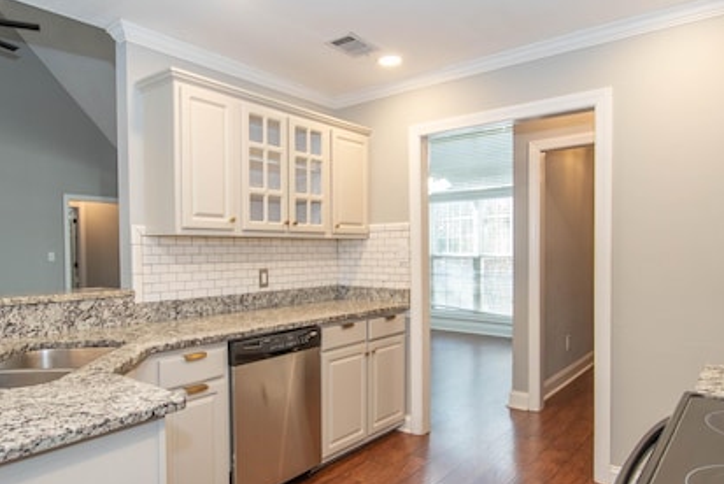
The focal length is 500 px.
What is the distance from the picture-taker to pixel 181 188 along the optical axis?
253 cm

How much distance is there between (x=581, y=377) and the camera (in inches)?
193

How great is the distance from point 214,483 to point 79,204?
3943mm

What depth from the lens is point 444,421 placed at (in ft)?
12.4

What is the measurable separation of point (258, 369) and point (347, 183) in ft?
5.08

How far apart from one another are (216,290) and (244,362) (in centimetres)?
77

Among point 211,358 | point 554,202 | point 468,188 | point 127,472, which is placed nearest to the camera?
point 127,472

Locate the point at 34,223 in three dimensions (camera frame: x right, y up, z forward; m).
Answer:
(-3.23, 0.18, 4.75)

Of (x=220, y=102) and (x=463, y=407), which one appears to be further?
(x=463, y=407)

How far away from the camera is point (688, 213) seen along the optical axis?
261 cm

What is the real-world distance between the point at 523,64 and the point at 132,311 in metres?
2.65

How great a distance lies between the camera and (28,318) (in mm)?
2200

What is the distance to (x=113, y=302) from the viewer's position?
2509mm

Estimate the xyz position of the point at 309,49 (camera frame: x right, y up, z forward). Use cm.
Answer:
(-32, 113, 296)

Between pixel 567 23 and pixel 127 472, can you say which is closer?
pixel 127 472

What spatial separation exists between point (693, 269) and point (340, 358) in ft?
6.22

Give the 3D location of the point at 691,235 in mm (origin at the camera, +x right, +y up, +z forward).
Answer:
(1629, 28, 2602)

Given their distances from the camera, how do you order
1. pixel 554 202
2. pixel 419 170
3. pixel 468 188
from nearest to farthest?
pixel 419 170, pixel 554 202, pixel 468 188

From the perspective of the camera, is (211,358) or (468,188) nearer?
(211,358)

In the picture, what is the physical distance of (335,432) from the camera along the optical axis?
295 cm

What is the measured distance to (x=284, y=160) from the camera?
310cm

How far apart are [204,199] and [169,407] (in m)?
1.54

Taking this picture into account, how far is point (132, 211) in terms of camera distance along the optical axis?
262 cm
